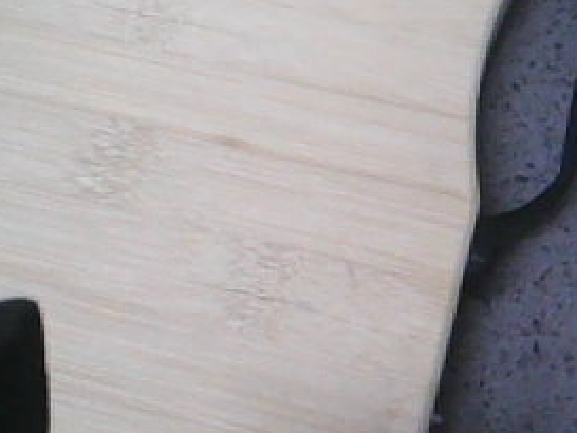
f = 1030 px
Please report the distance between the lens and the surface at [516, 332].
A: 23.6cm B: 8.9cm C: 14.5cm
A
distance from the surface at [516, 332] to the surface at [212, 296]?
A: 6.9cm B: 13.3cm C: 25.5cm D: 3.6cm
A
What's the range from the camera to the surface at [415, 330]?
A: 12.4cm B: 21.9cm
B
